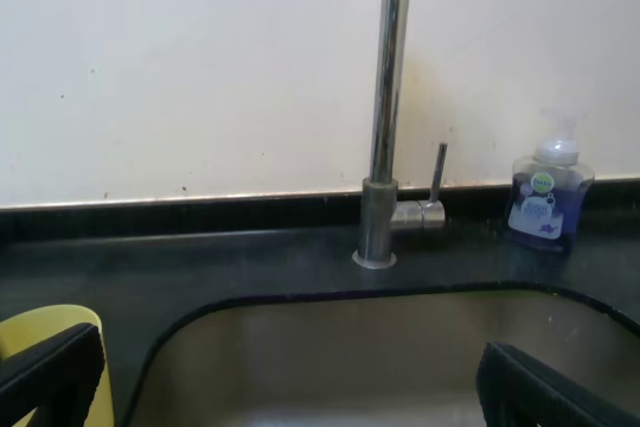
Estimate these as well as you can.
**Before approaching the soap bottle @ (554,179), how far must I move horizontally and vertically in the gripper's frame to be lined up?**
0.283 meters to the right and 0.088 meters down

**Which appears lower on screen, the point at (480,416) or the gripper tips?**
The point at (480,416)

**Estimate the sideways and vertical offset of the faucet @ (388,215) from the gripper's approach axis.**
0.096 meters to the right and 0.111 meters down

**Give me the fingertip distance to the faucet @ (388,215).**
About 0.321 meters

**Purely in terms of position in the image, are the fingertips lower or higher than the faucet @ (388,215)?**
Lower

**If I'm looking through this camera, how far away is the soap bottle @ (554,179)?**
About 0.423 meters

